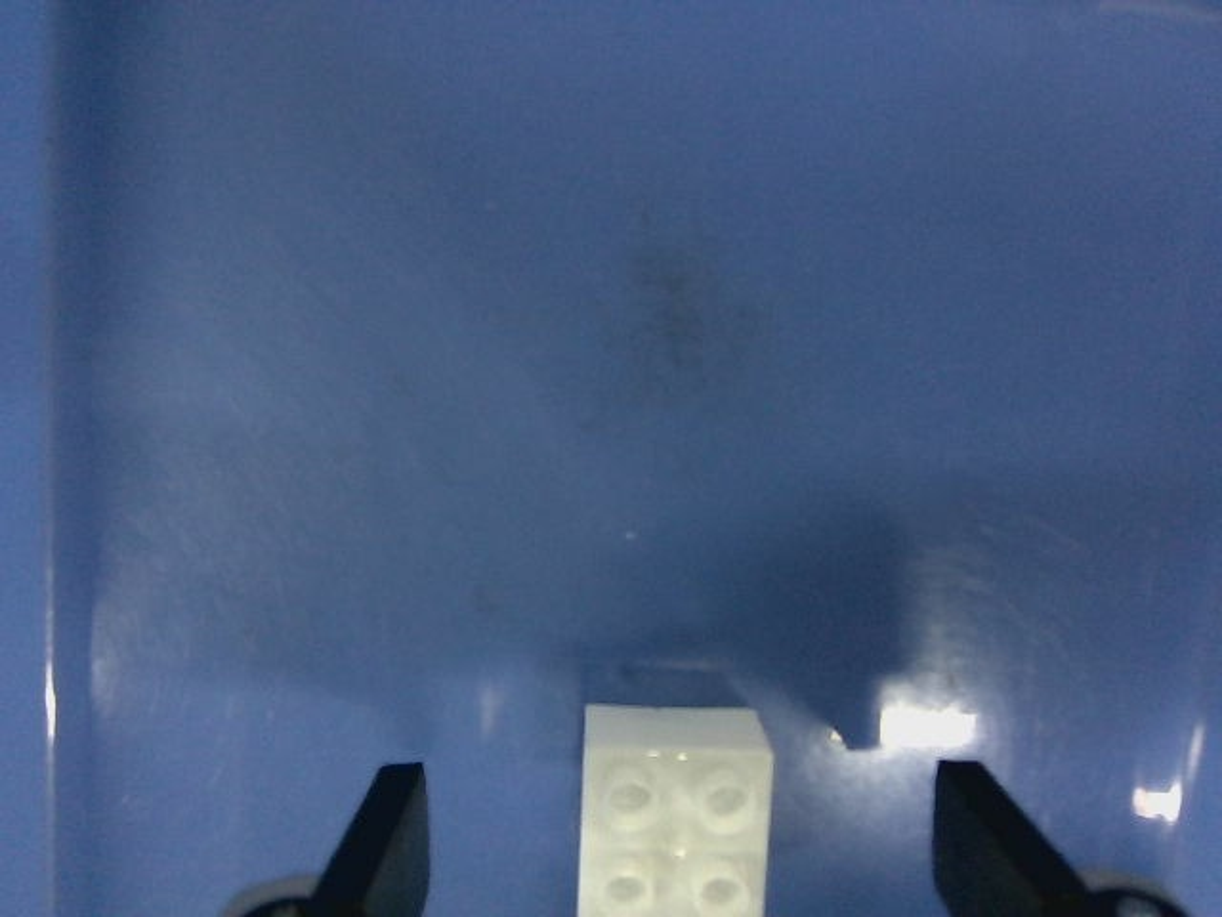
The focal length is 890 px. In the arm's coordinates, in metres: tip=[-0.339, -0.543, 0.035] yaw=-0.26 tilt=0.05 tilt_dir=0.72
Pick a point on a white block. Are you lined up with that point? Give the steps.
White block: pixel (676, 778)
Where the gripper would land: (682, 767)
Gap right in the image ≈ -0.001 m
Gap up in the image ≈ -0.002 m
Image right, in the arm's axes = (cos(yaw), sin(yaw)) = (cos(-0.26), sin(-0.26)) = (0.966, -0.257)
Image up, in the arm's axes = (-sin(yaw), cos(yaw)) = (0.257, 0.966)
Move = gap right · image right + gap up · image up = -0.001 · (0.966, -0.257) + (-0.002) · (0.257, 0.966) = (-0.001, -0.002) m
New position = tip + move = (-0.339, -0.543) + (-0.001, -0.002) = (-0.340, -0.545) m
Distance to move = √((-0.001)² + (-0.002)²) = 0.002 m
Lined up (within 0.02 m)? 0.002 < 0.02, so yes
